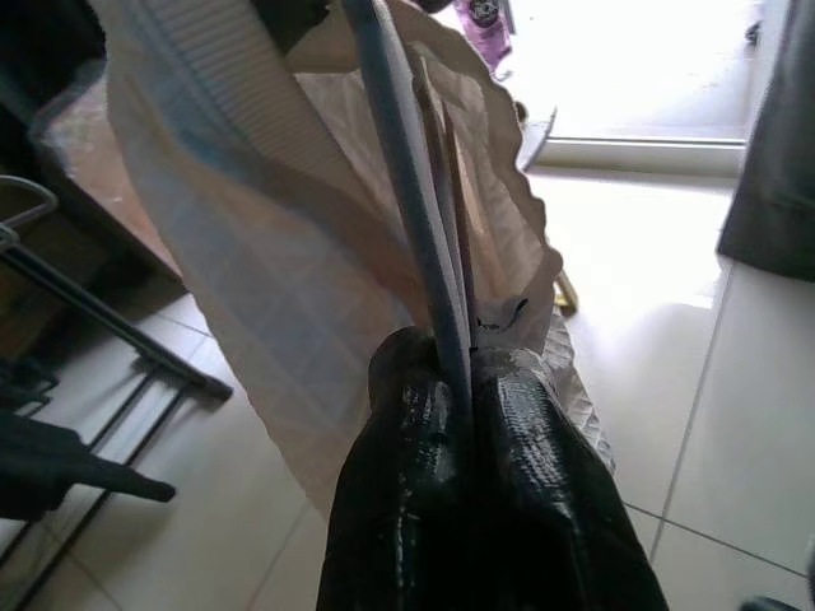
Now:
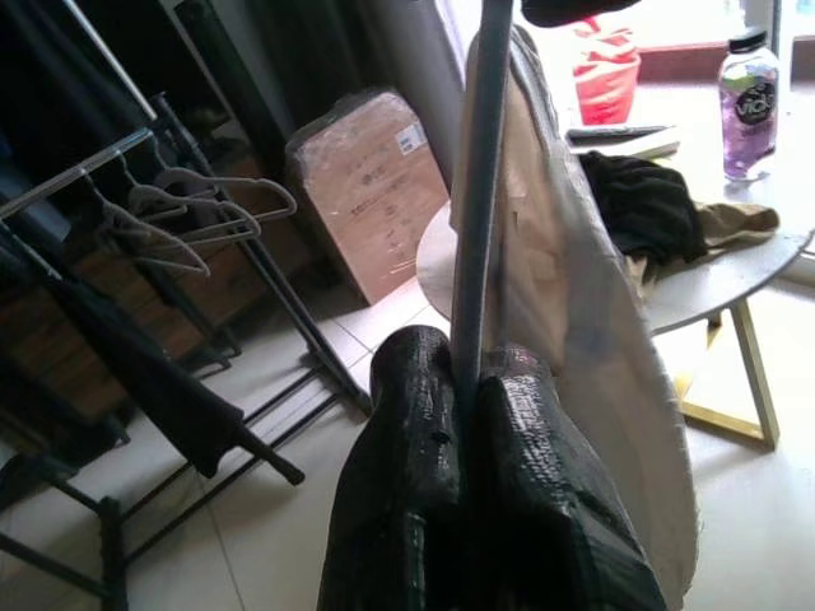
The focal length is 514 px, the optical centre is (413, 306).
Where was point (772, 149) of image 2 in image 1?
[508, 49]
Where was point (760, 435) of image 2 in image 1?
[566, 304]
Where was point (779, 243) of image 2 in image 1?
[530, 130]
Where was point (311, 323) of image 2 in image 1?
[129, 327]
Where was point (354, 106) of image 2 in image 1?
[98, 73]
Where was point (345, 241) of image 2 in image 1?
[141, 227]
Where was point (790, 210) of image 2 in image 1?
[534, 100]
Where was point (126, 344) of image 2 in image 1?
out of view
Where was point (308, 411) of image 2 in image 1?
[157, 416]
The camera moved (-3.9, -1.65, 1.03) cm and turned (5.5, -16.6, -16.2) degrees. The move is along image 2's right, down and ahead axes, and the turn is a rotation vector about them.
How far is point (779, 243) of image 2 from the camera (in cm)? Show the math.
In image 1: (530, 130)
Lens distortion: small
With the camera's turn undone = (530, 130) rotated by (-5.5, 16.6, 16.2) degrees = (740, 230)
Shift in x = 740 - 779 = -39 px
Pixels from centre = 740 - 413 = 327 px
Depth = (focal length * move right - pixels from centre * move ahead) / shift = (514 * (-3.9) - 327 * 1.03) / (-39) = (-2004.6 - 336.81) / (-39) = -2341.41 / (-39) = 60.0 cm
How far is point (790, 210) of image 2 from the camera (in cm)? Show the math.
In image 1: (534, 100)
Lens distortion: small
With the camera's turn undone = (534, 100) rotated by (-5.5, 16.6, 16.2) degrees = (753, 199)
Shift in x = 753 - 790 = -37 px
Pixels from centre = 753 - 413 = 340 px
Depth = (focal length * move right - pixels from centre * move ahead) / shift = (514 * (-3.9) - 340 * 1.03) / (-37) = (-2004.6 - 350.2) / (-37) = -2354.8 / (-37) = 63.6 cm
